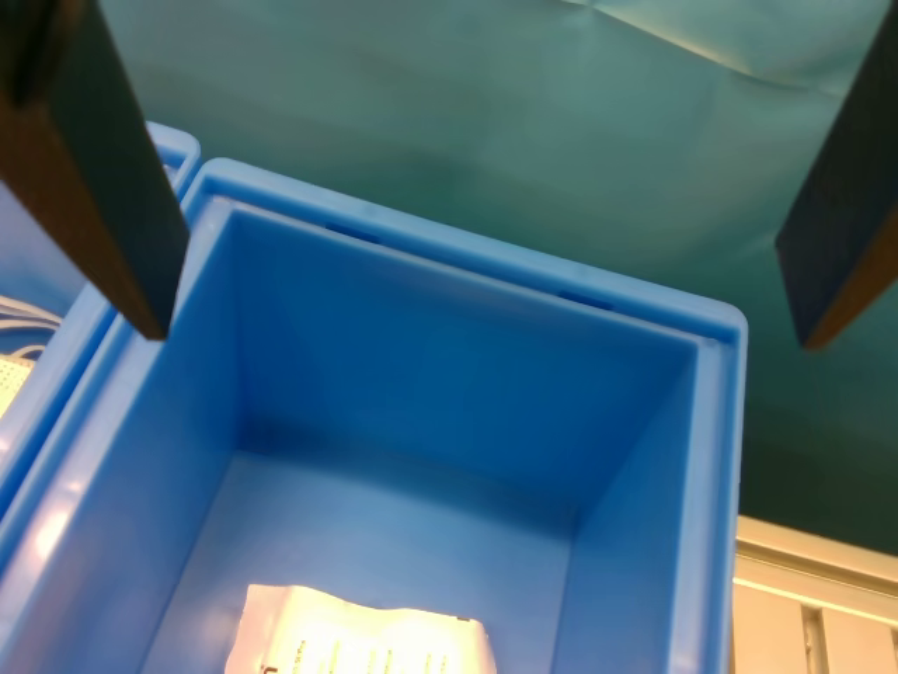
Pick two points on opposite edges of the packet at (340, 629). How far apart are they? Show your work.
True size ~ 8.3 cm
Opposite edges: (237, 629), (484, 629)
Apparent size = 484 - 237 = 247 px
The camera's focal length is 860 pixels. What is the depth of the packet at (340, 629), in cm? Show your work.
Depth = focal length * true size / apparent size = 860 * 8.3 / 247 = 28.9 cm
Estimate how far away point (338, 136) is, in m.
0.383
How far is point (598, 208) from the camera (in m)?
0.387
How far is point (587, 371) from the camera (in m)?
0.255
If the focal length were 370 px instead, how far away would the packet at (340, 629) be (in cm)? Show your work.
Depth = focal length * true size / apparent size = 370 * 8.3 / 247 = 12.4 cm
